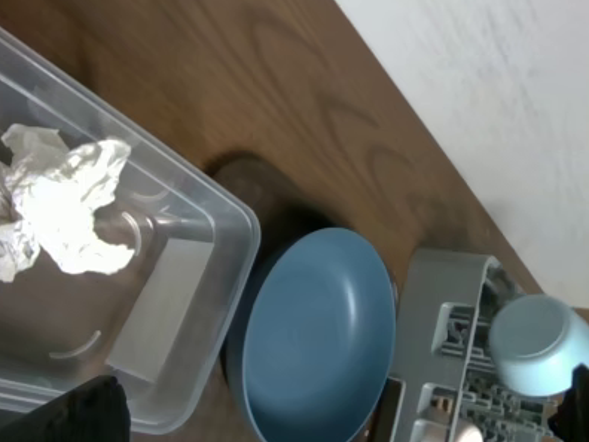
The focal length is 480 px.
* **the surface at <582, 162> → the surface at <322, 15> length:** 383 millimeters.
* **the surface at <380, 27> → the surface at <55, 414> length:** 513 millimeters.
* **the surface at <37, 48> → the surface at <382, 2> length:** 322 millimeters.
* **closest to lens, the surface at <382, 2> or the surface at <37, 48>:** The surface at <37, 48>.
* **the surface at <582, 162> distance from lens:** 590 millimeters.
* **the surface at <55, 414>/the surface at <357, 200> farther from lens:** The surface at <357, 200>.
* **depth of the surface at <380, 27>:** 515 millimeters.
* **distance from camera to the surface at <322, 15>:** 490 millimeters.
